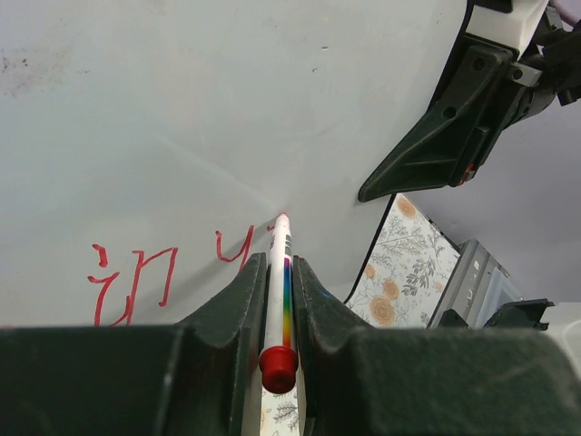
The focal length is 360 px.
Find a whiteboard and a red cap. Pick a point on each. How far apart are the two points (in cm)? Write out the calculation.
Whiteboard: pixel (168, 123), depth ≈ 13.7 cm
Red cap: pixel (279, 361), depth ≈ 8.9 cm
Gap across the image ≈ 8.5 cm
Depth gap = 13.7 − 8.9 = 4.8 cm
Distance = √(gap across the image² + depth gap²) = √(8.5² + 4.8²) = 9.8 cm
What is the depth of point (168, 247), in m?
0.175
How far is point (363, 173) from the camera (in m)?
0.246
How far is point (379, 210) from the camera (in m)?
0.294
